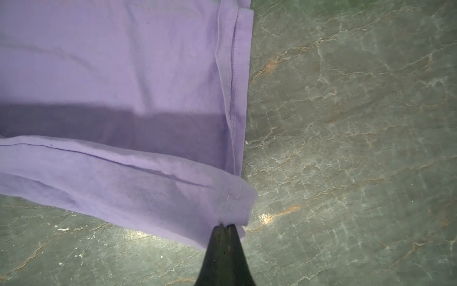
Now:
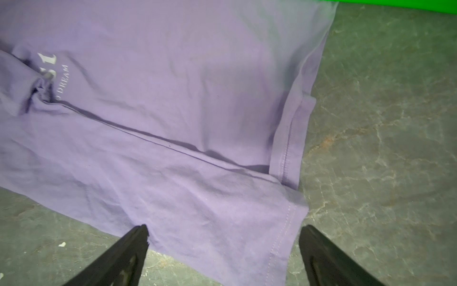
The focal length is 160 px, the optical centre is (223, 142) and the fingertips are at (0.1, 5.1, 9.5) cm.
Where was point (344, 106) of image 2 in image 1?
[284, 25]
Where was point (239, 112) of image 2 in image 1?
[176, 40]
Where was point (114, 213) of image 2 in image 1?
[46, 187]
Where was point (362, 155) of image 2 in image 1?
[305, 75]
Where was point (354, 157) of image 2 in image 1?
[297, 78]
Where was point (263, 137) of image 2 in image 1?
[205, 66]
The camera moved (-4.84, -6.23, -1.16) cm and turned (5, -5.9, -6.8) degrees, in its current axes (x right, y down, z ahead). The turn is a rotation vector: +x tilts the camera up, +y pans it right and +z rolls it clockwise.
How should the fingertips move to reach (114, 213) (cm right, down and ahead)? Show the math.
In image 1: (46, 187)
Lens distortion: small
Without the rotation = (46, 187) rotated by (-5, 5.9, 6.8) degrees = (71, 178)
Disparity in x = 71 - 114 = -43 px
Pixels from centre = 71 - 223 = -152 px
Depth = (focal length * move right - pixels from centre * move ahead) / disparity = (160 * (-4.84) - (-152) * (-1.16)) / (-43) = (-774.4 - 176.32) / (-43) = -950.72 / (-43) = 22.1 cm
Right of the camera ≈ -15.1 cm
Down from the camera ≈ 9.1 cm
From the fingertips = (right, down, depth) - fingertips = (-15.1, 9.1, 22.1) - (0.1, 5.1, 9.5) = (-15.2, 4.0, 12.6) cm
Between the fingers? no
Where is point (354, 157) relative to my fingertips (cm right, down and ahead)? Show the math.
In image 1: (297, 78)
Lens distortion: small, but non-square pixels can throw off triangulation
Estimated depth ≈ 20.4 cm
Right of the camera = (x - centre x) * depth / focal length = (354 - 223) * 20.4 / 160 = 16.7 cm
Down from the camera = (y - centre y) * depth / focal length = (157 - 142) * 20.4 / 160 = 1.9 cm
From the fingertips = (right, down, depth) - fingertips = (16.7, 1.9, 20.4) - (0.1, 5.1, 9.5) = (16.6, -3.2, 10.9) cm
Between the fingers? no
